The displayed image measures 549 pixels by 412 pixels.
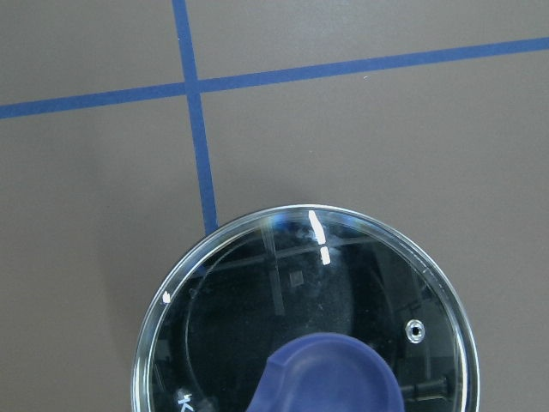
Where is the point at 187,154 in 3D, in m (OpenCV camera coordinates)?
(-0.065, -0.040, 0.299)

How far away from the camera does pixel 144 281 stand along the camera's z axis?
0.290 metres

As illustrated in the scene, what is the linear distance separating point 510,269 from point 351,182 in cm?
13.9

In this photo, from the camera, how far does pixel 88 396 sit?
0.281 m

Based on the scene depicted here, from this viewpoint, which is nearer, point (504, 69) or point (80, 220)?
point (80, 220)

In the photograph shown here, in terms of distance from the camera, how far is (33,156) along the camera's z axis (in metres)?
0.294

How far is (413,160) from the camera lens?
1.008 ft

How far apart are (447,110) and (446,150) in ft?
0.106

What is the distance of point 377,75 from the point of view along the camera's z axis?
311mm

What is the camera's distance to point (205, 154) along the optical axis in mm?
300

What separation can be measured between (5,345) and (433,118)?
358 millimetres

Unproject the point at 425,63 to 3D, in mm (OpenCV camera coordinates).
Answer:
(120, -113, 314)

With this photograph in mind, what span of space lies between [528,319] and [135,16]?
37.9cm

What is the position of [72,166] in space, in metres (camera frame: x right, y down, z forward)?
(-0.149, -0.030, 0.294)

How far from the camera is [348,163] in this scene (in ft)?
0.999

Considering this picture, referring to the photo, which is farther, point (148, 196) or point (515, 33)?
point (515, 33)

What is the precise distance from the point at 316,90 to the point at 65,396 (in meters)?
0.289

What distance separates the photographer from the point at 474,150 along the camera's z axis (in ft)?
1.018

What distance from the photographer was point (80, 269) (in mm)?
288

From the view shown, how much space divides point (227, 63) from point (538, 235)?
0.900 ft
